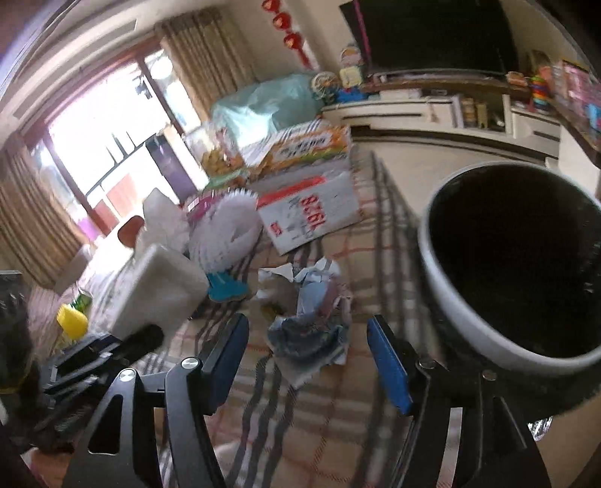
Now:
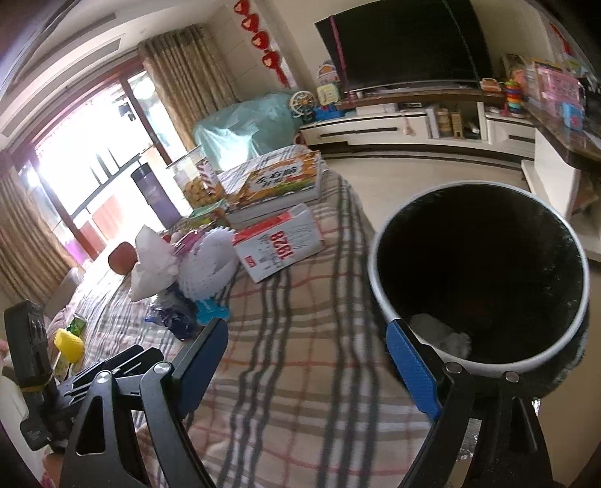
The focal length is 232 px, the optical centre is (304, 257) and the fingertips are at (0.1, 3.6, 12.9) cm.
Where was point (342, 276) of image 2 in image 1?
[386, 249]
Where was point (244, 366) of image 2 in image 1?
[264, 352]
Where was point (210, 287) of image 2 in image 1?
[226, 258]
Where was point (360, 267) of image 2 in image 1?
[406, 240]
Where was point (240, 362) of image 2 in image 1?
[259, 348]
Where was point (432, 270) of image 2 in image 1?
[474, 253]
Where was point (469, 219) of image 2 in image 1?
[514, 203]
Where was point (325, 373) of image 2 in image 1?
[367, 366]
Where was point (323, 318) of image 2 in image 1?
[364, 299]
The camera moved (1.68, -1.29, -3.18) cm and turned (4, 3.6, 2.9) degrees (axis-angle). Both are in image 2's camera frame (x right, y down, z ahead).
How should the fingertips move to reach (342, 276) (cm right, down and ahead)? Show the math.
Same point in image 1: (386, 249)
Lens distortion: too large to triangulate
Depth by eye ≈ 19.5 cm
Right of the camera = (x - centre x) × depth / focal length = (342 - 304) × 19.5 / 232 = 3.2 cm
Down from the camera = (y - centre y) × depth / focal length = (276 - 257) × 19.5 / 232 = 1.6 cm
Offset = (right, down, depth) - fingertips = (3.2, 1.6, 19.5) - (0.1, 3.6, 12.9) = (3.1, -2.0, 6.6) cm
Between the fingers? no
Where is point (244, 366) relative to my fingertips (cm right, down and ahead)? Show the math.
Same point in image 1: (264, 352)
Lens distortion: too large to triangulate
Depth by eye ≈ 17.9 cm
Right of the camera ≈ -5.2 cm
Down from the camera ≈ 9.3 cm
Offset = (right, down, depth) - fingertips = (-5.2, 9.3, 17.9) - (0.1, 3.6, 12.9) = (-5.3, 5.7, 5.0) cm
Between the fingers? no
